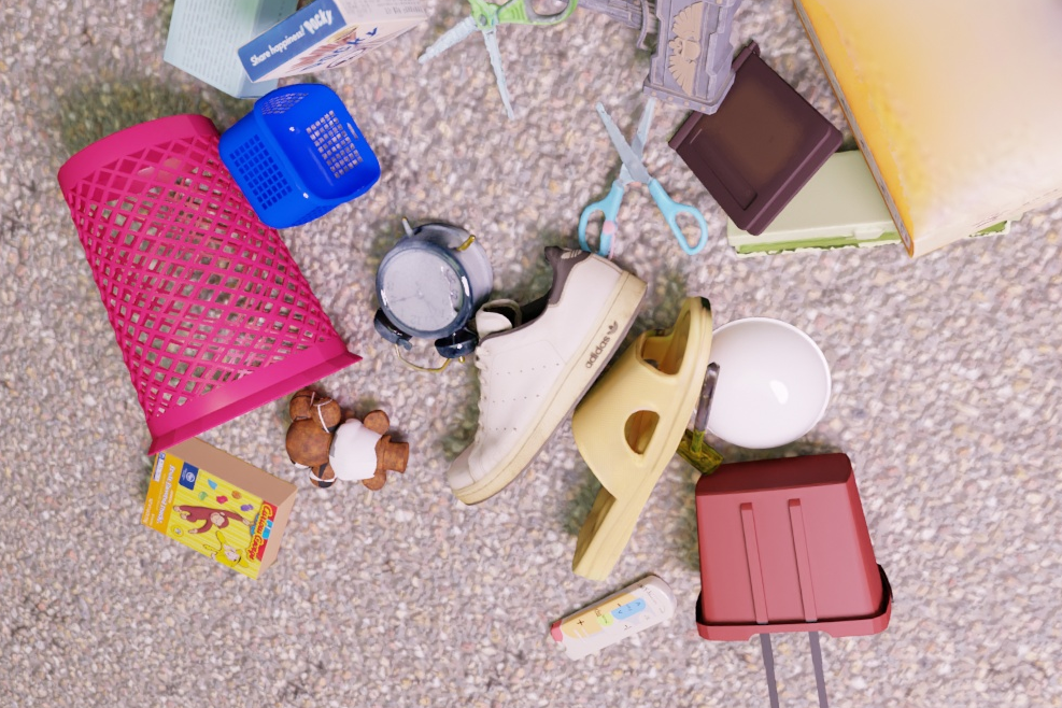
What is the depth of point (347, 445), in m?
0.83
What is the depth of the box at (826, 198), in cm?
68.4
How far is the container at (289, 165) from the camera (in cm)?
75.5
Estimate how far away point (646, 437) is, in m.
0.73
